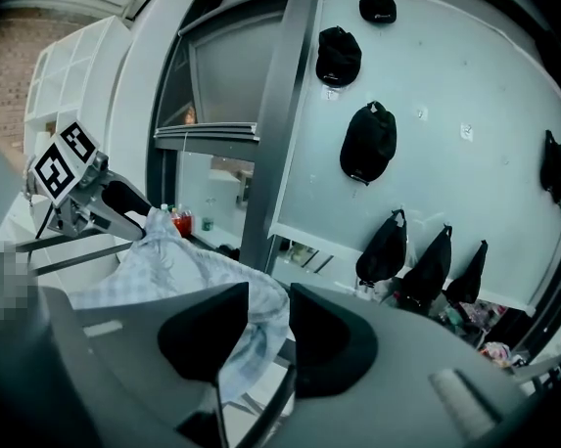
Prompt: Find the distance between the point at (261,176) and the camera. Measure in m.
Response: The z-distance from the camera to the point at (261,176) is 0.43 metres.

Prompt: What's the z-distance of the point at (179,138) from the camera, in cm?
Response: The z-distance from the camera to the point at (179,138) is 57 centimetres.

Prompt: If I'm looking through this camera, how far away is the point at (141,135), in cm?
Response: The camera is separated from the point at (141,135) by 60 centimetres.

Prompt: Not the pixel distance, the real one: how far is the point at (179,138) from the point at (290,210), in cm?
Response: The 3D distance between the point at (179,138) and the point at (290,210) comes to 65 centimetres.

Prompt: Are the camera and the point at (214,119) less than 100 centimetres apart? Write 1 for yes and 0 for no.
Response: 1

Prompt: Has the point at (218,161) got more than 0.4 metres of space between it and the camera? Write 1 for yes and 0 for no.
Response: 1

